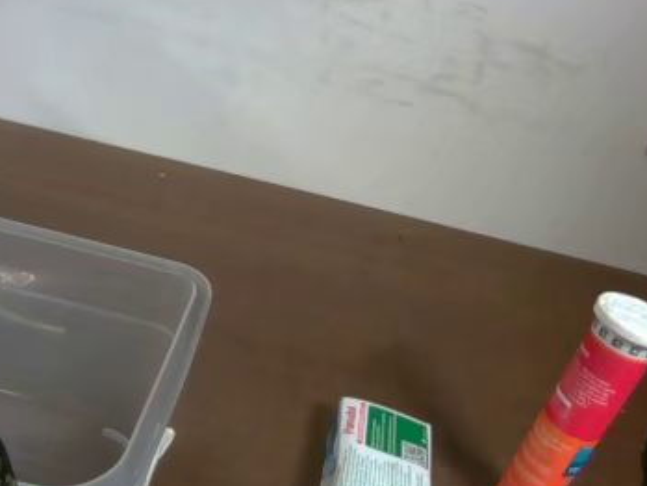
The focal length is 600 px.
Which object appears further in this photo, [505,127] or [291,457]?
[505,127]

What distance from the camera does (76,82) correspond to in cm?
58.5

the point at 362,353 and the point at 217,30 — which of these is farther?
the point at 217,30

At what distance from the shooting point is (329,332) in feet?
1.395

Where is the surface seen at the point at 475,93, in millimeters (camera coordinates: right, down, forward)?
(144, -142, 580)

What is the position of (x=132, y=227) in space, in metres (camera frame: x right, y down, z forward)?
(-0.155, -0.013, 0.483)

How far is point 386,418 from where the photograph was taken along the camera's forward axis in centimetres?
32.1

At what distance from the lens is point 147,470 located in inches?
7.26

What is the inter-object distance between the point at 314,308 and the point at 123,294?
0.199 metres

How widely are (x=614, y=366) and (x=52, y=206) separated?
1.368ft

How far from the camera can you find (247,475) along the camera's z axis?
0.988ft

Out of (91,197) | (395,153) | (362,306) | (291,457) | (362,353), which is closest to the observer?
(291,457)

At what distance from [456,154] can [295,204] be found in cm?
16.9

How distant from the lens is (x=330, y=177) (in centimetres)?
62.5

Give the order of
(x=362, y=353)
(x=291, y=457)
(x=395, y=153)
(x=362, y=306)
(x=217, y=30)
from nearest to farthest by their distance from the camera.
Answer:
(x=291, y=457)
(x=362, y=353)
(x=362, y=306)
(x=217, y=30)
(x=395, y=153)

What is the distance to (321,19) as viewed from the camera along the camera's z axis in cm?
55.3

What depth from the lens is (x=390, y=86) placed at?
1.899 feet

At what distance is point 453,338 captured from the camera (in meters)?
0.461

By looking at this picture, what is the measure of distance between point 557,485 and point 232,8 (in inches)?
18.30

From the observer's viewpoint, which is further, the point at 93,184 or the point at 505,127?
the point at 505,127

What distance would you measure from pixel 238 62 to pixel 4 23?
0.739 feet

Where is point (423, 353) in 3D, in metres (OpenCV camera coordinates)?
(0.071, 0.079, 0.434)

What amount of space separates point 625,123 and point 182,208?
1.403 feet
